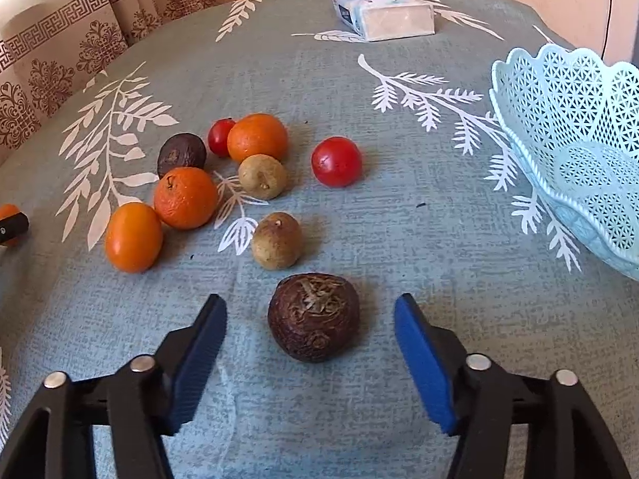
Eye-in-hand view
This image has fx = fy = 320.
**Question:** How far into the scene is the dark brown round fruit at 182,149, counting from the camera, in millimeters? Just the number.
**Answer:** 203

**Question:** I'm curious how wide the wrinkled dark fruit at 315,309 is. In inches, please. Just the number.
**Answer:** 1.4

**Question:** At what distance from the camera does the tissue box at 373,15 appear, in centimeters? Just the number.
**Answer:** 29.5

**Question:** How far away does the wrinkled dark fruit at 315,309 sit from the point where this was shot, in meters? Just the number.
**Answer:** 0.119

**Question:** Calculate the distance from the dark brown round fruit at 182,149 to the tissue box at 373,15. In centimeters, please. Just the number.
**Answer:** 25.3

